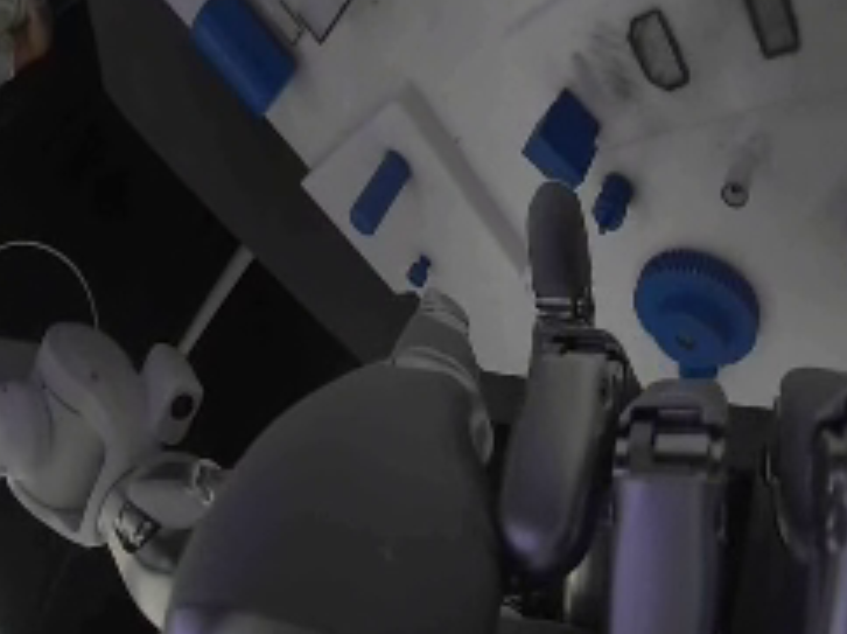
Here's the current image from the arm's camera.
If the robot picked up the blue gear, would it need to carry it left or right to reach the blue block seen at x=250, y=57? left
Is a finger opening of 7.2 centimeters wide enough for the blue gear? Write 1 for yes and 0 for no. 1
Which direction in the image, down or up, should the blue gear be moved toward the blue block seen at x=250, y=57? up
